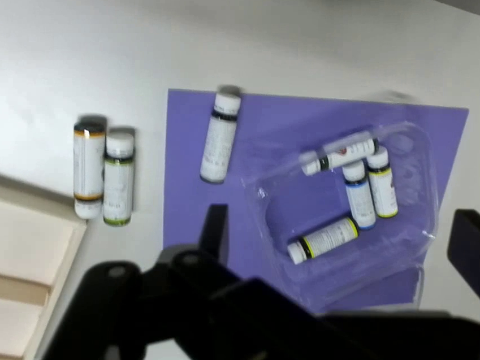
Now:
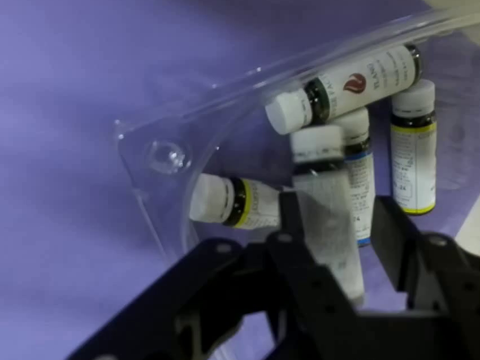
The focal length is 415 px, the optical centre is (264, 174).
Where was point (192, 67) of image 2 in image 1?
[259, 170]
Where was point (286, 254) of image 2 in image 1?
on the gripper
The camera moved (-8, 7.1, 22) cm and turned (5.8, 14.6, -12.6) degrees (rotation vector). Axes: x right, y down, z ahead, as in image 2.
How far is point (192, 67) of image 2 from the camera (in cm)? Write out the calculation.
Same point in image 1: (259, 170)
Lens distortion: small
Corrected for the turn = (259, 170) rotated by (-5.8, -14.6, 12.6) degrees = (147, 200)
Parallax in y = 200 - 67 = 133 px
Pixels from centre = 200 - 174 = 26 px
Depth = (focal length · move down - pixels from centre · move ahead) / parallax = (415 · 7.1 - 26 · 22) / 133 = (2946.5 - 572) / 133 = 2374.5 / 133 = 17.9 cm
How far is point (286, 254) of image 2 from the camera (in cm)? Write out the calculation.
Same point in image 1: it moves with the camera, so can't triangulate
Depth ≈ 11.8 cm
